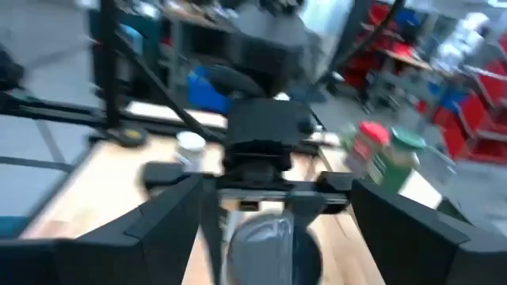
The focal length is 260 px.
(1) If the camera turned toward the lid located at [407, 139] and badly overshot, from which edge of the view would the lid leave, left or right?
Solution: Left.
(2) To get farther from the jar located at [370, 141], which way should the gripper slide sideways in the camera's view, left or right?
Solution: Left.
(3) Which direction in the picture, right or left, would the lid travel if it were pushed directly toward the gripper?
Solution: Left.
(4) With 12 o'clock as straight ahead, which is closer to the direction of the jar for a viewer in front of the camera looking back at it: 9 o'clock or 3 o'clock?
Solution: 9 o'clock.
